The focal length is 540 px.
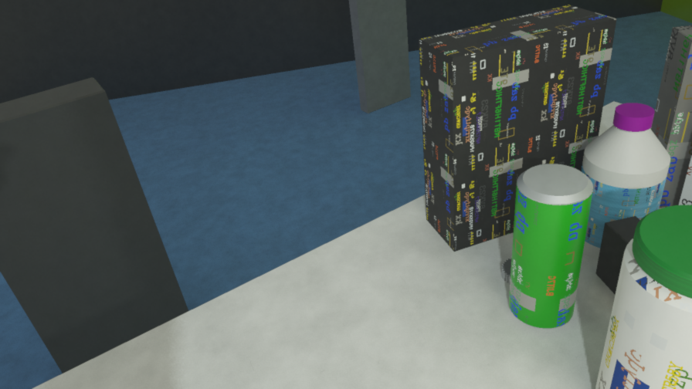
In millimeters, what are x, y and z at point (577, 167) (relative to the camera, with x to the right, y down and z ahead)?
(234, -28, 546)

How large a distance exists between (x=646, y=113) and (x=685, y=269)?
0.708ft

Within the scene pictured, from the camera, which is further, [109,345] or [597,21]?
[109,345]

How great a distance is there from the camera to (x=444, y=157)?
505 mm

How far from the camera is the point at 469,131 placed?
479mm

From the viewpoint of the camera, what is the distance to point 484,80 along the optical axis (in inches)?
18.03

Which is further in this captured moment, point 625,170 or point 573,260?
point 625,170

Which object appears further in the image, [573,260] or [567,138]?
[567,138]

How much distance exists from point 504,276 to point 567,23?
23.4 cm

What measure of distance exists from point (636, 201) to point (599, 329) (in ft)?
0.380

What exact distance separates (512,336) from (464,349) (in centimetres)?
4.2

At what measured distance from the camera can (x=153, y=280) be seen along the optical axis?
1.636 m

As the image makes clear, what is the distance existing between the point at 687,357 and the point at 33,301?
156.8 cm

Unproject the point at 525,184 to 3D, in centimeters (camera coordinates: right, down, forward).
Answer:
(13.2, -0.7, 39.6)

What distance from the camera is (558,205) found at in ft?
1.245

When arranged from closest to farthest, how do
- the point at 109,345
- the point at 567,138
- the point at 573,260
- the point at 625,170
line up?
the point at 573,260 → the point at 625,170 → the point at 567,138 → the point at 109,345

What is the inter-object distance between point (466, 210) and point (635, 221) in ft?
0.477

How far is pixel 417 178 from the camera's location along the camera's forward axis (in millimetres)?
2420

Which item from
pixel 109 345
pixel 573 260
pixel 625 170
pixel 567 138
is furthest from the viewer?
pixel 109 345

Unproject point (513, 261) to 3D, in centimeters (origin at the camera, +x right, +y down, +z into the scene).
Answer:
(13.6, 5.4, 43.8)

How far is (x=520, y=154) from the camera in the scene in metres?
0.512

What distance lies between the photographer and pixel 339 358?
451mm

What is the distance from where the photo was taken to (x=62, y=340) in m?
1.552
